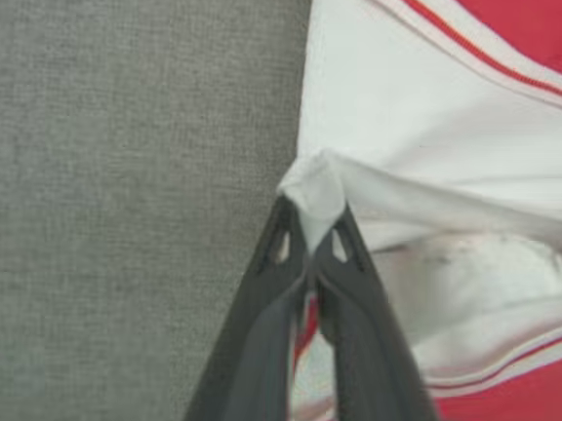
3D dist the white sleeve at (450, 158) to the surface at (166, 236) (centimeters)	9.5
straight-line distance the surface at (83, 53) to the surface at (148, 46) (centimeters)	2.0
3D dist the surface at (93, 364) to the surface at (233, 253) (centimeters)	5.2
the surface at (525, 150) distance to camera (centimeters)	16.2
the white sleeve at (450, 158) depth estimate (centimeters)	15.6
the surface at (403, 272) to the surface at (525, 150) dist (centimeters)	6.3
